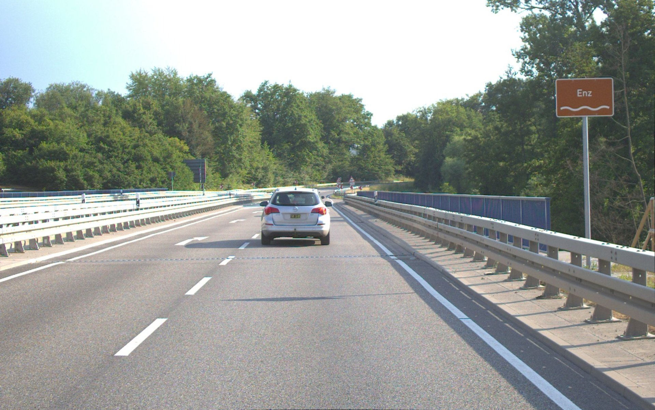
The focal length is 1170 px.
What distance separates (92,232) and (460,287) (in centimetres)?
1686

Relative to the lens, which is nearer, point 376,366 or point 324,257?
point 376,366

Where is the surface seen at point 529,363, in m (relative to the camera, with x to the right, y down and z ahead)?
(1.76, 1.39, 10.07)

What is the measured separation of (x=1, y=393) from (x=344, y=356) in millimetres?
3257

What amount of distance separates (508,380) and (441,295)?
7247mm

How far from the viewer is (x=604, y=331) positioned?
11.6 m

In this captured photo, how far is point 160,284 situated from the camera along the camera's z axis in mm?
17522

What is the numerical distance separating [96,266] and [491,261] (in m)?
7.19

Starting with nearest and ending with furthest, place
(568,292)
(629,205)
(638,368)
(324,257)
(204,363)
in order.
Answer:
(638,368) < (204,363) < (568,292) < (324,257) < (629,205)

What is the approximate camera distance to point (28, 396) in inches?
325

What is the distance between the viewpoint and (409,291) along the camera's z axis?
664 inches

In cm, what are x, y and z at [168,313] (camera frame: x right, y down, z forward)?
(-186, 132, 1383)

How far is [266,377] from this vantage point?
9.19 metres

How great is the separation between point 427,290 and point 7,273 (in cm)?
729

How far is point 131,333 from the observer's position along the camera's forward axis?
11.8 m

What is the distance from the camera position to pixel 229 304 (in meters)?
14.9

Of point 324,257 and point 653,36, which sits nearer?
point 324,257

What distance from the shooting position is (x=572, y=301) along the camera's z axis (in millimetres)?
14409

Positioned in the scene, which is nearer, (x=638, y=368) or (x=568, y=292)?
(x=638, y=368)

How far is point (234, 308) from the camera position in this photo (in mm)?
14493

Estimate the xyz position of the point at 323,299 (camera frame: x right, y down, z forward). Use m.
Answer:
(-0.02, 1.30, 15.56)

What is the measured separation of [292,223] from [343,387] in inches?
786

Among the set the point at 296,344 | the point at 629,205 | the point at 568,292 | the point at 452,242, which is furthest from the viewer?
the point at 629,205
